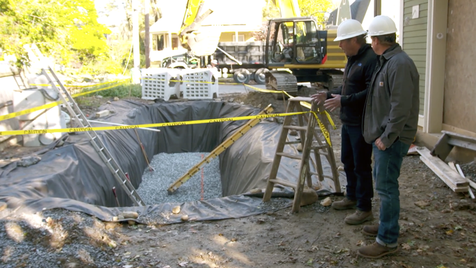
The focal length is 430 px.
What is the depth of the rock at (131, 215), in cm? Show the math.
Edge pixels: (122, 214), (138, 215)
Actual size ~ 17.3 cm
Size in the image = sqrt((138 - 122)**2 + (215 - 214)**2) = 16 px
Distance from the camera = focal length * actual size / size in the image = 430 * 17.3 / 16 = 464.9 cm
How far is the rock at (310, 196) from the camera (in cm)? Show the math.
Edge pixels: (307, 187), (307, 205)
Actual size ~ 19.7 cm
Size in the image = 205 - 187 = 18 px
Distance from the camera = focal length * actual size / size in the image = 430 * 19.7 / 18 = 470.6 cm
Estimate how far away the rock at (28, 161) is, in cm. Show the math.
Edge pixels: (16, 163), (41, 158)
Actual size ~ 35.2 cm
Size in the image = sqrt((41 - 16)**2 + (163 - 158)**2) = 25 px
Distance from the camera = focal length * actual size / size in the image = 430 * 35.2 / 25 = 605.4 cm
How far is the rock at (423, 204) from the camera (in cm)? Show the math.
Edge pixels: (414, 203), (429, 204)
Actual size ~ 17.3 cm
Size in the image = sqrt((429 - 414)**2 + (204 - 203)**2) = 15 px
Distance from the camera = focal length * actual size / size in the image = 430 * 17.3 / 15 = 495.9 cm
